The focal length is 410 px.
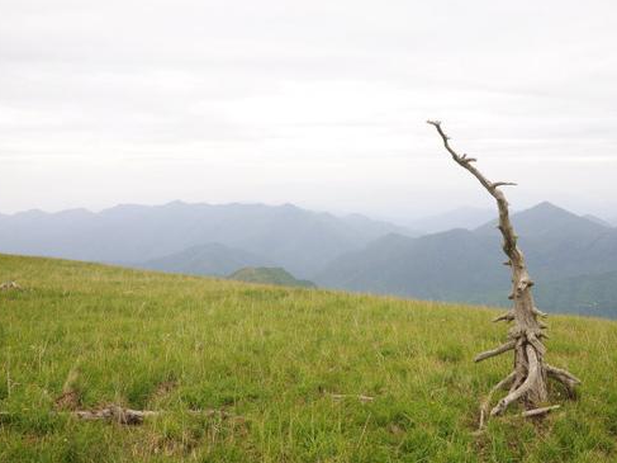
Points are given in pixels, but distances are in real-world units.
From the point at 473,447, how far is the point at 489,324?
6.74 metres

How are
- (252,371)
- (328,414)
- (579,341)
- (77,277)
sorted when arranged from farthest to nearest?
(77,277), (579,341), (252,371), (328,414)

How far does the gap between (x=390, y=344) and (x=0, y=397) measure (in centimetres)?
707

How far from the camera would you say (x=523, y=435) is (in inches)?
220

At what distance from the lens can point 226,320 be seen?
12.0 m

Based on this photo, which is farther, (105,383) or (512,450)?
(105,383)

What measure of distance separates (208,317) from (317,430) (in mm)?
7125

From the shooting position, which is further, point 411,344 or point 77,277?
point 77,277

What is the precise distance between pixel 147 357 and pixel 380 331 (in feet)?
17.7

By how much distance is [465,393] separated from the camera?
266 inches

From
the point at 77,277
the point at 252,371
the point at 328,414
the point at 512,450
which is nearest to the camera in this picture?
the point at 512,450

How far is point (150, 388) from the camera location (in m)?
7.36

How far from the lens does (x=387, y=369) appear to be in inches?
311

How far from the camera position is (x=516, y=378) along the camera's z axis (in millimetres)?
6612

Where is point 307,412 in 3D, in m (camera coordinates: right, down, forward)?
(0.00, 2.76, 6.32)

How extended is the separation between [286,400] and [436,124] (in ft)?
16.6

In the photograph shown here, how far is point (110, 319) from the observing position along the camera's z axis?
1193 centimetres

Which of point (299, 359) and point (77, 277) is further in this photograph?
point (77, 277)

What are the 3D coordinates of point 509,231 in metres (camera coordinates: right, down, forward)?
(3.39, 0.01, 6.63)

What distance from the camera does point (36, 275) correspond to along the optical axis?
23123 millimetres

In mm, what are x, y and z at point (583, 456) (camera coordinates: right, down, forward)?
(3592, 2938, 5098)

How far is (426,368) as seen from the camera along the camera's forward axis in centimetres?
770

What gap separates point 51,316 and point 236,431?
858 centimetres
